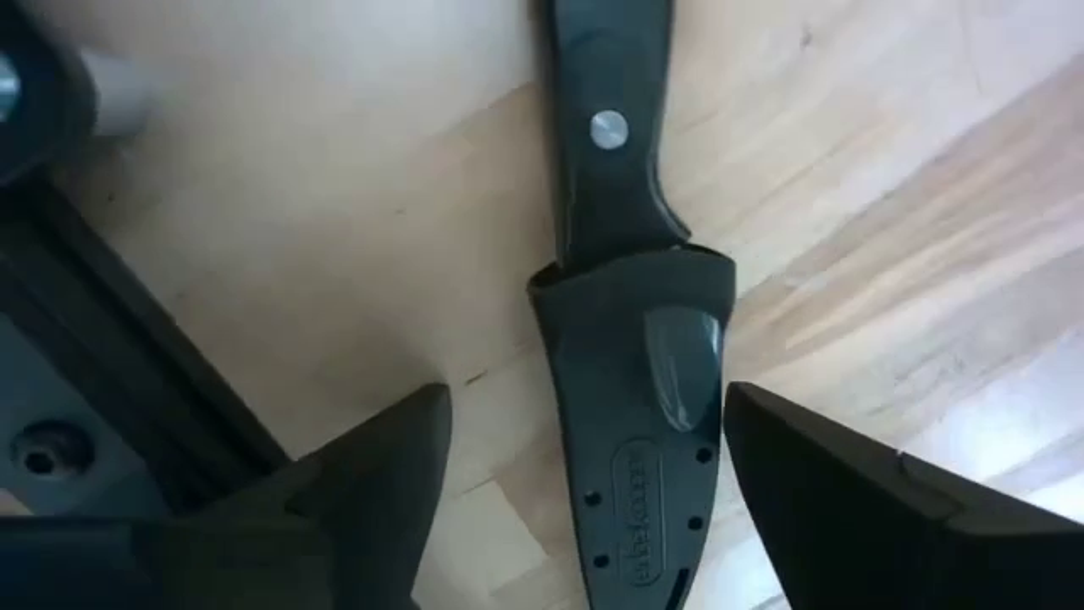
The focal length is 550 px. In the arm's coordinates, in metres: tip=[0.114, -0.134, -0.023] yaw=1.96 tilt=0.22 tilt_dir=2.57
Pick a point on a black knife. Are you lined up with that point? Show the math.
Black knife: pixel (619, 305)
Going straight down, the gripper lands at: (596, 406)
Gap right in the picture ~ 0.000 m
Gap up in the picture ~ 0.023 m
Picture right, in the arm's axes = (cos(yaw), sin(yaw)) = (cos(1.96), sin(1.96)) = (-0.379, 0.925)
Picture up, in the arm's axes = (-sin(yaw), cos(yaw)) = (-0.925, -0.379)
Move = gap right * picture right + gap up * picture up = 0.000 * (-0.379, 0.925) + 0.023 * (-0.925, -0.379) = (-0.021, -0.009) m
New position = tip + move = (0.114, -0.134) + (-0.021, -0.009) = (0.093, -0.143) m
Length of the move = sqrt((-0.021)**2 + (-0.009)**2) = 0.023 m
Lined up (within 0.02 m)? 0.023 >= 0.02, so no
